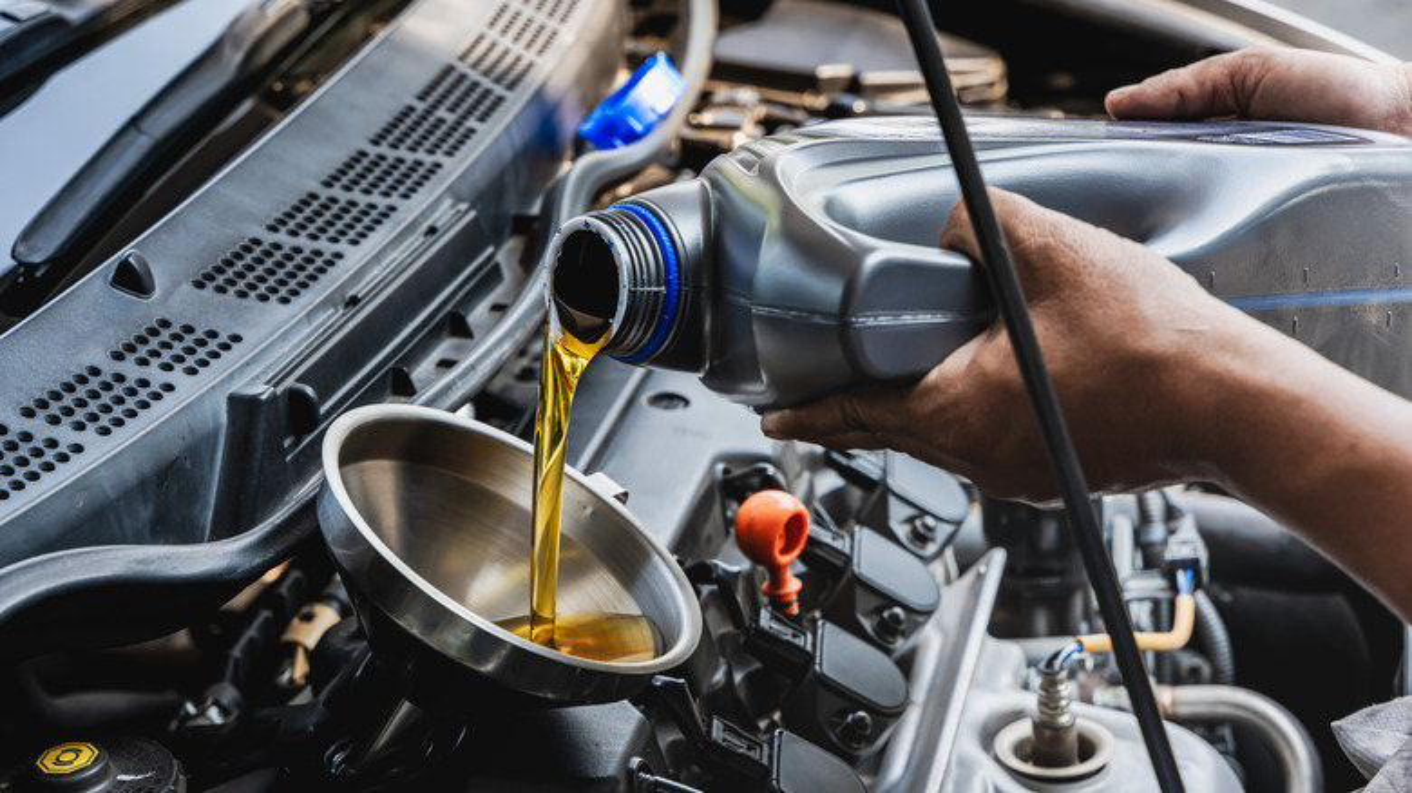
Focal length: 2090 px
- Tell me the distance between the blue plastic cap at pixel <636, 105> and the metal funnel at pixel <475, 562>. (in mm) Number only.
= 296
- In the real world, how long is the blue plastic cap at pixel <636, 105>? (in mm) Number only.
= 49
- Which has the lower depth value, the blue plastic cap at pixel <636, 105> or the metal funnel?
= metal funnel
